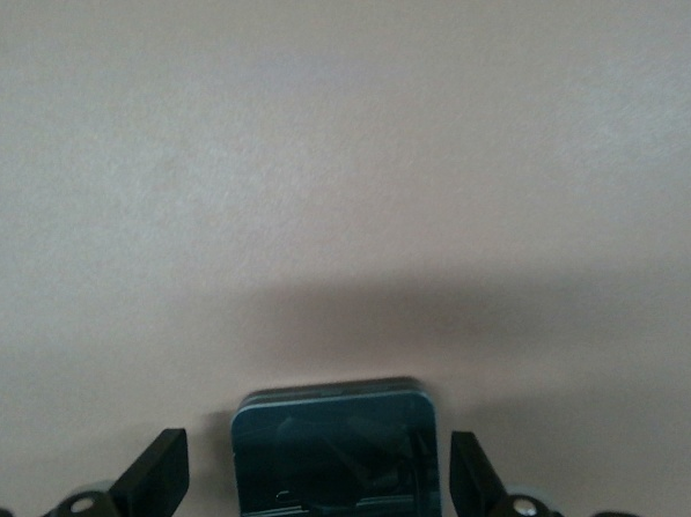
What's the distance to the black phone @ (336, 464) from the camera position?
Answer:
around 15.5 cm
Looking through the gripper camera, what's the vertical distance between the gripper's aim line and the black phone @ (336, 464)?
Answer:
0.4 cm down
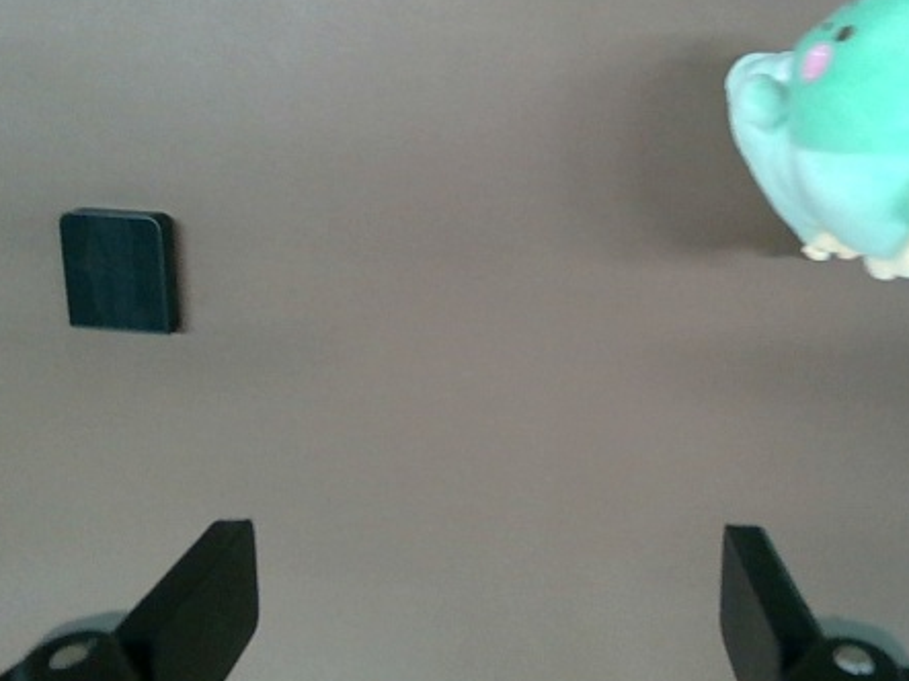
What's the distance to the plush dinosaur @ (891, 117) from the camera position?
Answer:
around 32.6 cm
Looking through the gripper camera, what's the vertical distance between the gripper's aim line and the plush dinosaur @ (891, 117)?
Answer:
9.7 cm up
